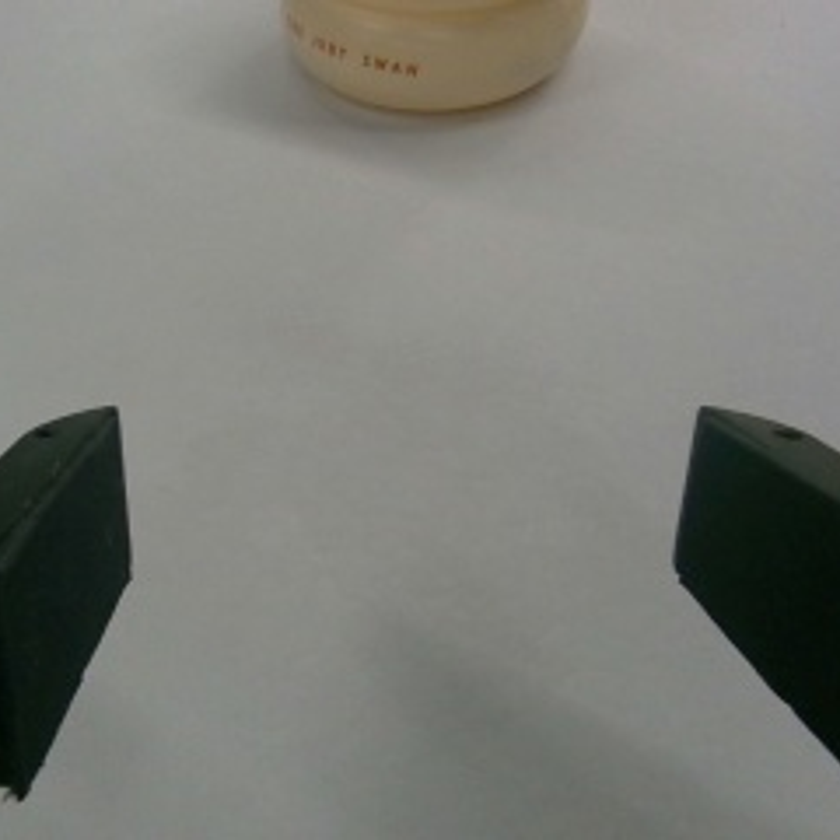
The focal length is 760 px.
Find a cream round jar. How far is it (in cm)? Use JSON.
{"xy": [407, 54], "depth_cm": 22.7}
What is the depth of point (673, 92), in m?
0.250
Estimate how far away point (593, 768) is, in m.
0.133
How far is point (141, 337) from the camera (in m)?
0.197
